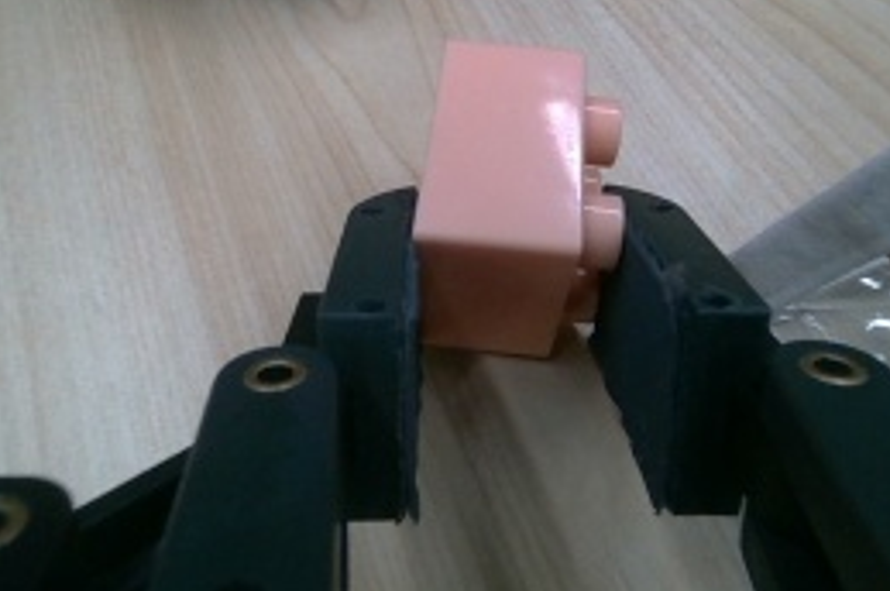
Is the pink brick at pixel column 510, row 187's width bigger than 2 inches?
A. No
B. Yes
A.
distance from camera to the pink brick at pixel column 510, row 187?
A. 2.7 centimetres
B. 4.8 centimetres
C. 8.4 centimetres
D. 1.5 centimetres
C.
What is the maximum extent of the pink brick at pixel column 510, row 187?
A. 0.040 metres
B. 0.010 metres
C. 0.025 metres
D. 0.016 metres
A.
